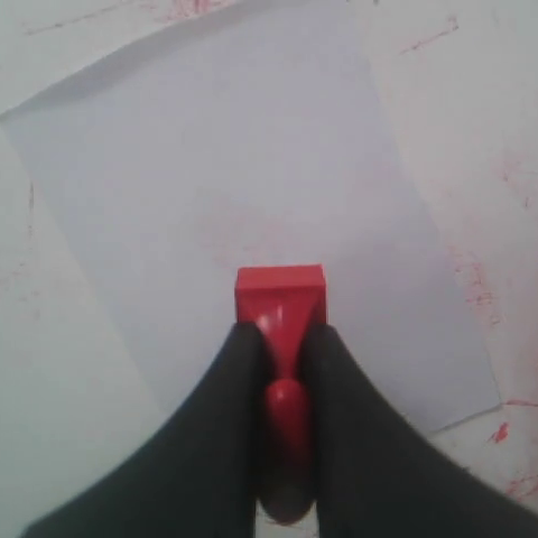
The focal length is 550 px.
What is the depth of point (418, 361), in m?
0.181
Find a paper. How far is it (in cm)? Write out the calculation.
Pixel: (228, 142)
Endpoints: (106, 308), (413, 185)
Span in pixels = sqrt((413 - 106)^2 + (308 - 185)^2) = 331 px
True span: about 10.0 cm
Distance = focal length * true span / span in pixels = 550 * 10.0 / 331 = 16.6 cm
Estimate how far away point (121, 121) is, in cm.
15.5
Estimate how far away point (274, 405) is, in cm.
10.2
